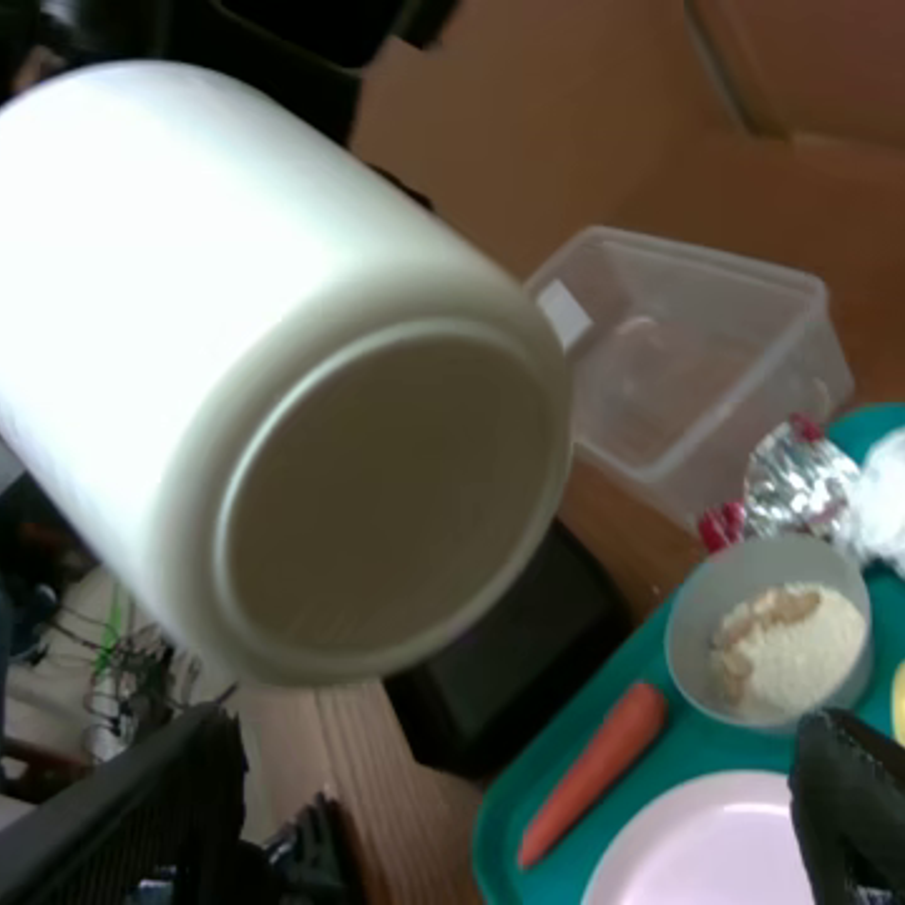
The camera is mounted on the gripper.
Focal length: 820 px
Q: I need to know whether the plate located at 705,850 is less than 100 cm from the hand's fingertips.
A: Yes
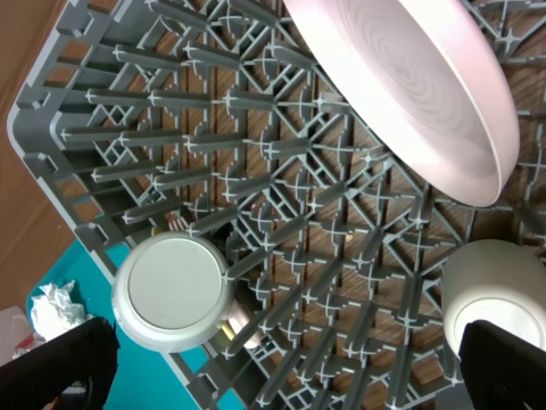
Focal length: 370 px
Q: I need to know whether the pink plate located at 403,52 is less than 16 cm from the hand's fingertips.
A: No
